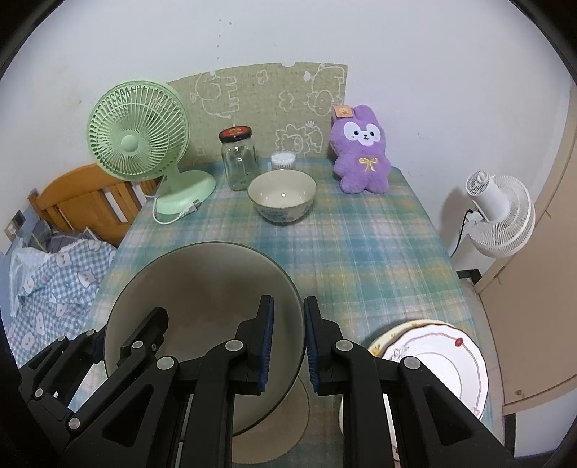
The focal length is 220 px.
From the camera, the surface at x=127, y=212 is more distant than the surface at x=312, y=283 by 0.345 metres.
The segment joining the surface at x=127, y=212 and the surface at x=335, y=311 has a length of 0.806 metres.
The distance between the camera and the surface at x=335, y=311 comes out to 0.302 metres.
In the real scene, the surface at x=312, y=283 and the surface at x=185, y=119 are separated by 0.353 metres, point to point.
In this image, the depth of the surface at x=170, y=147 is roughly 0.332 metres.
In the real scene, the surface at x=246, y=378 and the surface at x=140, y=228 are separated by 0.505 metres, point to point.
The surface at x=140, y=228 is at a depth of 0.439 metres.
